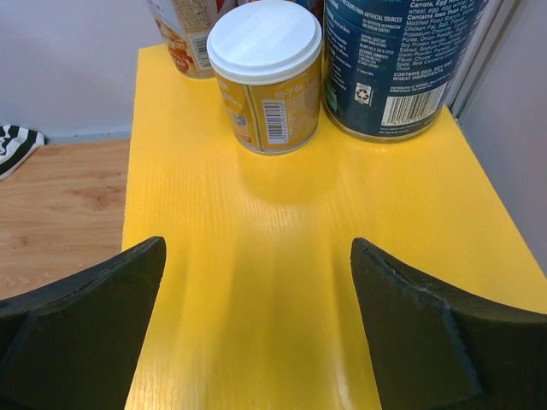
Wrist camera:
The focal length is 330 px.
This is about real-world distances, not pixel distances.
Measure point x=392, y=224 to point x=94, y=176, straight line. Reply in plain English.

Close to 674 mm.

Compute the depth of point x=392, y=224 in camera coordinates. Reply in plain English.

Its depth is about 200 mm.

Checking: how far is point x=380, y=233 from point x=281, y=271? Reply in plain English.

My estimate is 63 mm.

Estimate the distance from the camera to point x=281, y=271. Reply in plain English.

194 mm from the camera.

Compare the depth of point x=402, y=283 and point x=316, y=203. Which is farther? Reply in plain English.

That would be point x=316, y=203.

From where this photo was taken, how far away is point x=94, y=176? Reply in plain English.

700 mm or so.

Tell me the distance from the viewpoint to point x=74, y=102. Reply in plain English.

About 695 mm.

